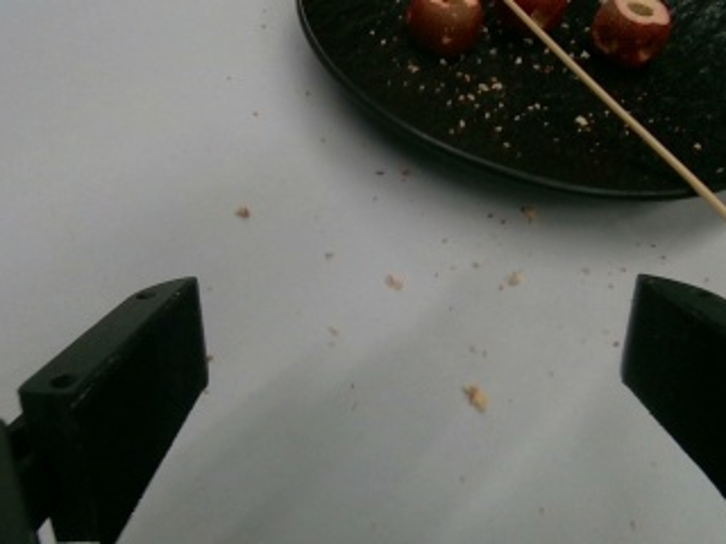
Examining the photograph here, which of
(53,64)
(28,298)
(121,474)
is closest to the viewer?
(121,474)

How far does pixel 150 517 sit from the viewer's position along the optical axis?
0.113 m

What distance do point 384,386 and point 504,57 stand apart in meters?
0.151

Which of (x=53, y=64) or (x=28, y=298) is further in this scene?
(x=53, y=64)

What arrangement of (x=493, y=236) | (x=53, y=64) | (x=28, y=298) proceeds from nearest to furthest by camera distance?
(x=28, y=298) → (x=493, y=236) → (x=53, y=64)

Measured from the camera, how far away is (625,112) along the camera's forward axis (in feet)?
0.570

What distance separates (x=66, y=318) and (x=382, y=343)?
89 millimetres

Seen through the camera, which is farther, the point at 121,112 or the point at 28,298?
the point at 121,112

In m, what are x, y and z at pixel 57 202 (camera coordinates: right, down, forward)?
(-0.098, -0.022, 0.157)

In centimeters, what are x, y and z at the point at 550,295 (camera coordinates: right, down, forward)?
(5.9, 0.8, 15.5)

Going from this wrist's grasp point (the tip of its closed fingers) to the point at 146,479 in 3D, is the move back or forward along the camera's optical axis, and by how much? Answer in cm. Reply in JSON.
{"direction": "back", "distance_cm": 3.9}

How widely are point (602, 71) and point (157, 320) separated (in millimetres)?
208

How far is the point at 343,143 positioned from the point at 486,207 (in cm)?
5.7

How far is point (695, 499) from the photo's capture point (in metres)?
0.125

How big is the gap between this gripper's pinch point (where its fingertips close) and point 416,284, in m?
0.040

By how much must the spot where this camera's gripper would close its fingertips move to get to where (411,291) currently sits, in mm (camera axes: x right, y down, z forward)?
(5, -2, 38)

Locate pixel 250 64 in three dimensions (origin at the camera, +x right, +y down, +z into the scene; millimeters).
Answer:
(-46, -85, 202)

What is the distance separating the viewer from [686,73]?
0.207 meters

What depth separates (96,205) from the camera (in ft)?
0.520

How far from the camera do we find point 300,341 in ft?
0.458

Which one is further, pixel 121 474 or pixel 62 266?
pixel 62 266

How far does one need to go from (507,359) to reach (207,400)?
0.084m

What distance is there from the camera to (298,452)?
0.124m

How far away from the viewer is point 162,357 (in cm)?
7.8

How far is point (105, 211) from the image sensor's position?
0.516 feet

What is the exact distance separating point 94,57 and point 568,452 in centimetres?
22.0

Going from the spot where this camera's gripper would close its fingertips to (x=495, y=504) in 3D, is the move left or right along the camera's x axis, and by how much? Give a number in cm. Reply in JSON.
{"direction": "right", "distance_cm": 2.3}
